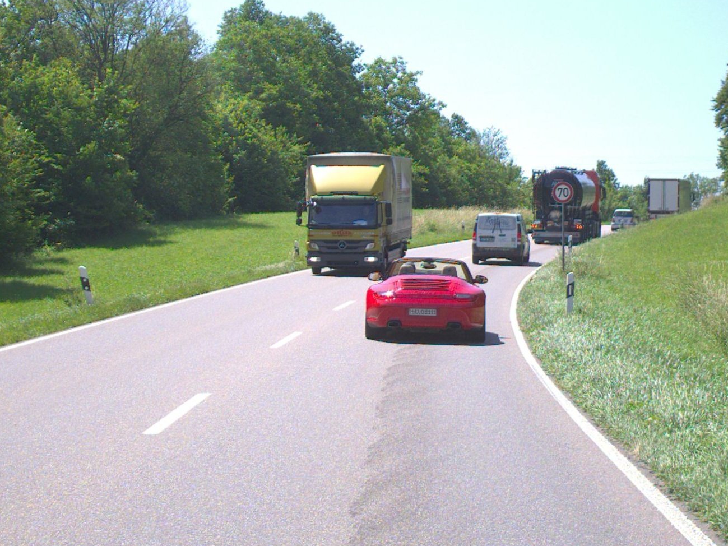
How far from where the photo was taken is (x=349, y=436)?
15445mm

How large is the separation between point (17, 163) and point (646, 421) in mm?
58428

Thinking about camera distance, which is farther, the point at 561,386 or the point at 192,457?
the point at 561,386

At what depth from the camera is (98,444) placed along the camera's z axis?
48.1ft

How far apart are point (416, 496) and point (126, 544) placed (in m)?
2.46

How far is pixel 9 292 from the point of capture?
6818 cm

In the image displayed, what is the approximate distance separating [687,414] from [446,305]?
12372 mm

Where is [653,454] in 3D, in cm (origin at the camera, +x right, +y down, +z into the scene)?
(214, 133, 1415)

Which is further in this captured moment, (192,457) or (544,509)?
(192,457)

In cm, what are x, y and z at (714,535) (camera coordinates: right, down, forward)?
(191, 142, 1045)

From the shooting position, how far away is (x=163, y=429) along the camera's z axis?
51.9ft

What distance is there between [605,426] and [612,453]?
2.06 metres

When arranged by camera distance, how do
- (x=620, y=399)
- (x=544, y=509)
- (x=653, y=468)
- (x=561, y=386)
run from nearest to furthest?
(x=544, y=509), (x=653, y=468), (x=620, y=399), (x=561, y=386)

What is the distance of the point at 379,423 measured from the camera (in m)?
16.6

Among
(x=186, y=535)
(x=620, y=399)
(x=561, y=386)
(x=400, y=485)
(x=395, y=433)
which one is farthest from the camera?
(x=561, y=386)

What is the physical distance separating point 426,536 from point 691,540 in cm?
141

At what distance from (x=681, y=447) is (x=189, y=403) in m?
5.99

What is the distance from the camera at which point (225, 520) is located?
1075 centimetres

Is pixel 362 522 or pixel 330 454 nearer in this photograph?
pixel 362 522

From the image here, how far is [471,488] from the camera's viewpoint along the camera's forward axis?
1220cm

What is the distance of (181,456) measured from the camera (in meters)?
13.8

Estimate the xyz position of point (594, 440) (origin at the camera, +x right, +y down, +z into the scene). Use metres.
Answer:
(1.86, 1.34, 15.47)

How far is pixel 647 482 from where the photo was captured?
41.8ft
